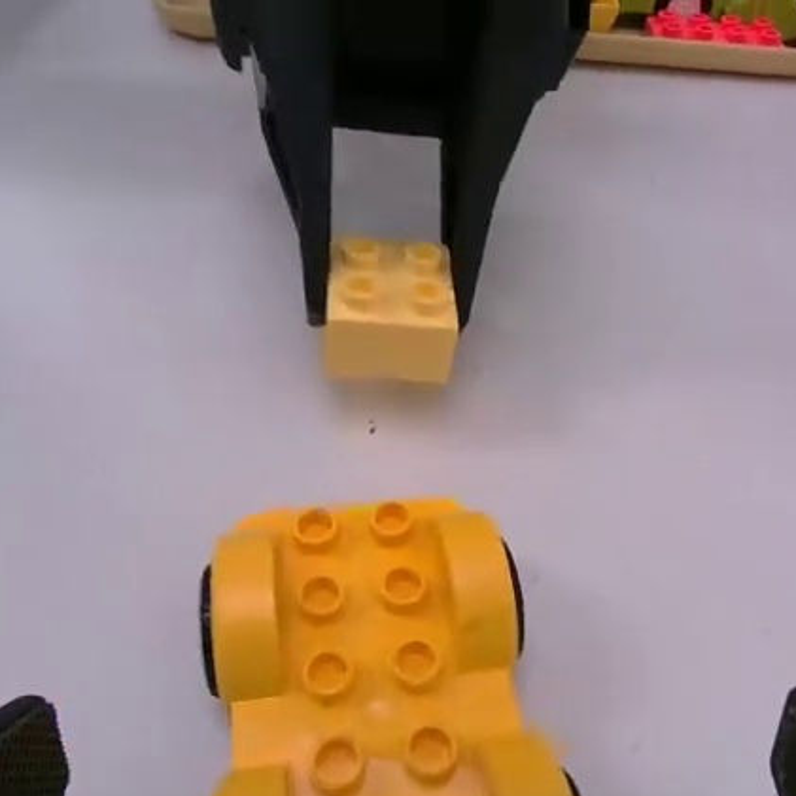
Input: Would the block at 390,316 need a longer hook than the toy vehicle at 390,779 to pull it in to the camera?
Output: Yes.
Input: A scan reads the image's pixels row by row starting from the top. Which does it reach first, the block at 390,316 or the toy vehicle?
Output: The block.
